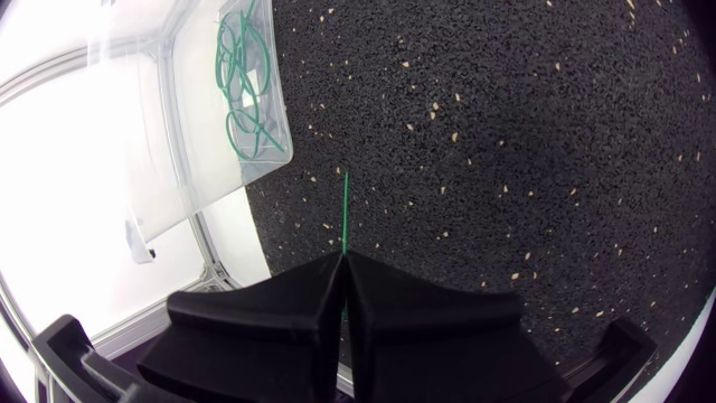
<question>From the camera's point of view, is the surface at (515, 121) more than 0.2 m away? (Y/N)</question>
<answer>N</answer>
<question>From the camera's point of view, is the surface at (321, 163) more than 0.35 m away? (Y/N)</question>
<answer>N</answer>
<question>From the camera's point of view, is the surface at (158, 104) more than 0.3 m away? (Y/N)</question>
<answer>Y</answer>
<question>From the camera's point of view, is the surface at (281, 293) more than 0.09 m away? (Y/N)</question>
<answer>N</answer>
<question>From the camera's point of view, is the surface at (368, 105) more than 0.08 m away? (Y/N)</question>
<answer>Y</answer>
